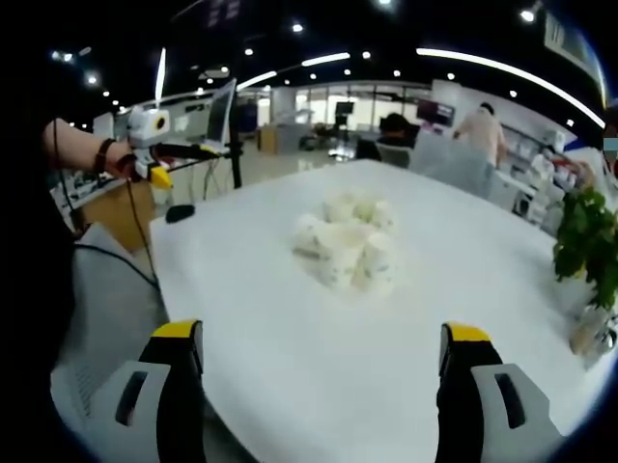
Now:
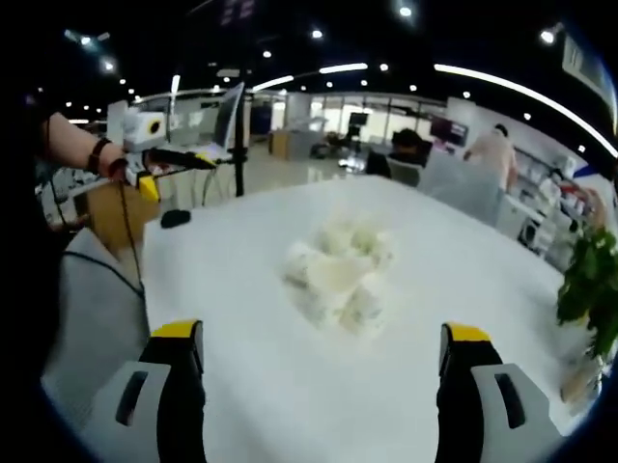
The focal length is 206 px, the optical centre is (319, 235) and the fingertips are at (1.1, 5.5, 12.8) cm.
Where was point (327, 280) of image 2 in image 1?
[338, 239]
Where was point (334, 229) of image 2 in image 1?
[336, 202]
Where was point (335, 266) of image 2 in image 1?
[342, 231]
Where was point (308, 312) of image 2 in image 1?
[320, 275]
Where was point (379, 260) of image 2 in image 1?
[380, 227]
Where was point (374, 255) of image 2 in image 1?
[374, 222]
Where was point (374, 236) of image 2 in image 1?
[373, 206]
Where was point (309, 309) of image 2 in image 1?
[321, 273]
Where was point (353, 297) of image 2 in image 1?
[363, 255]
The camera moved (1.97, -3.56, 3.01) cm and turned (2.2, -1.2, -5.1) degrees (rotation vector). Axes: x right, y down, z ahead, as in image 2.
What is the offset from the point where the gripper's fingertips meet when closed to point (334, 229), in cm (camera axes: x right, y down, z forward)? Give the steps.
In image 1: (336, 202)
Lens distortion: small
Corrected for the turn = (336, 202) rotated by (-2.2, 1.2, 5.1) degrees = (343, 212)
Shift in y = 212 - 229 = -17 px
Pixels from centre = 212 - 235 = -23 px
Depth = (focal length * move down - pixels from centre * move ahead) / shift = (206 * (-3.56) - (-23) * 3.01) / (-17) = (-733.36 - (-69.23)) / (-17) = -664.13 / (-17) = 39.1 cm
Right of the camera ~ 3.0 cm
Down from the camera ~ -1.2 cm
From the fingertips = (right, down, depth) - fingertips = (3.0, -1.2, 39.1) - (1.1, 5.5, 12.8) = (1.9, -6.7, 26.3) cm
Between the fingers? no
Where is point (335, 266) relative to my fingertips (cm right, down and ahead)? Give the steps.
In image 1: (342, 231)
Lens distortion: small
Corrected for the turn = (342, 231) rotated by (-2.2, 1.2, 5.1) degrees = (346, 241)
Shift in y = 241 - 266 = -25 px
Pixels from centre = 241 - 235 = 6 px
Depth = (focal length * move down - pixels from centre * move ahead) / shift = (206 * (-3.56) - 6 * 3.01) / (-25) = (-733.36 - 18.06) / (-25) = -751.42 / (-25) = 30.1 cm
Right of the camera ~ 2.4 cm
Down from the camera ~ 4.7 cm
From the fingertips = (right, down, depth) - fingertips = (2.4, 4.7, 30.1) - (1.1, 5.5, 12.8) = (1.3, -0.8, 17.3) cm
Between the fingers? no
